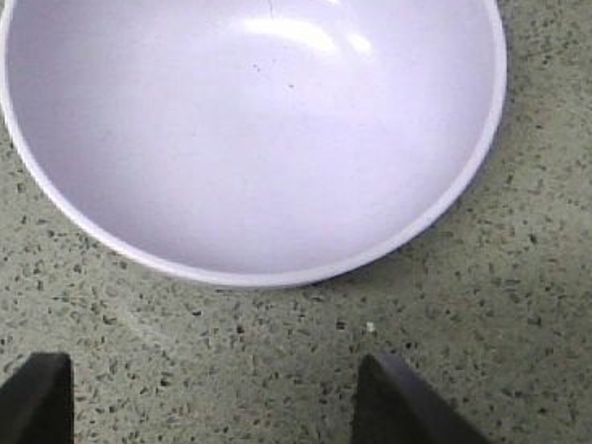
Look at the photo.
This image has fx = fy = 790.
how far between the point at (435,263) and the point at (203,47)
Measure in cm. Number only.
10.2

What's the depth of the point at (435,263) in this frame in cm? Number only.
25.5

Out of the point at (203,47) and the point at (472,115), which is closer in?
point at (472,115)

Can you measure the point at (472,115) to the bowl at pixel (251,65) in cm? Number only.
8.1

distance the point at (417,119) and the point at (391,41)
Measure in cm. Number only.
2.9

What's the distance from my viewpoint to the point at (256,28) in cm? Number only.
26.4

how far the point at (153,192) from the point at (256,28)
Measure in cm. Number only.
6.8

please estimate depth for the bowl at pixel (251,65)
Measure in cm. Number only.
26.3

